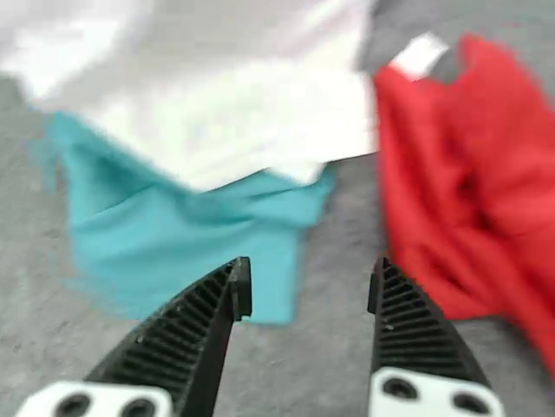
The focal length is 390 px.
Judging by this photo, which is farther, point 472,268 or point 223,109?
point 472,268

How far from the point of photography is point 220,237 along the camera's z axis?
187 millimetres

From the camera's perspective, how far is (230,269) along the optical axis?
0.12 m

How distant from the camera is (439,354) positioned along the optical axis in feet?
0.28

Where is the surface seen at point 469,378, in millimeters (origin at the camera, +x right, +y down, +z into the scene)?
(40, 35, 79)

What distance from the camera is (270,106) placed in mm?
168

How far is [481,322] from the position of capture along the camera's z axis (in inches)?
8.45

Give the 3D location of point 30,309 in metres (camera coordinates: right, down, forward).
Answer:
(-0.122, 0.054, 0.204)

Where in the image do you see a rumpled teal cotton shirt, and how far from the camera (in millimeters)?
(192,244), 183 millimeters

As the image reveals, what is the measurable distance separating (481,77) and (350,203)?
85 millimetres

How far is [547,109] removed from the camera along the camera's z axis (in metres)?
0.19

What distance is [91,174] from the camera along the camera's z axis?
0.520ft

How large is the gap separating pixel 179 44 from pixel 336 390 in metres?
0.18

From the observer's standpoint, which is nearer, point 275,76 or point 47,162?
point 275,76

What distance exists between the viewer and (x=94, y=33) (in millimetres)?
119

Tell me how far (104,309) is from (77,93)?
12.2cm

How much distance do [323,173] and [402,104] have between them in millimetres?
52

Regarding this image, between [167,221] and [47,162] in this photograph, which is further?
[47,162]
